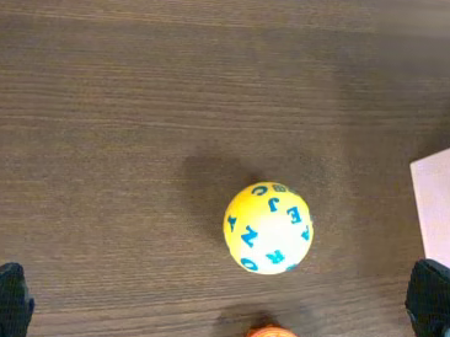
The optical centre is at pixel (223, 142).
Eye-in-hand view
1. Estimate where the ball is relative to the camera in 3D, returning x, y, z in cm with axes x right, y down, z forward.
3.0, 5.8, 27.1
